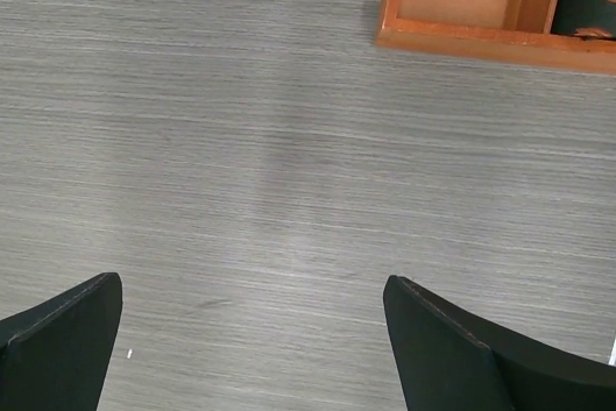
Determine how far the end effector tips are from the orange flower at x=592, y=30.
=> 23.0 cm.
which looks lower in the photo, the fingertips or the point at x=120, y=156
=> The fingertips.
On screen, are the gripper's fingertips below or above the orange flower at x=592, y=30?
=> Below.
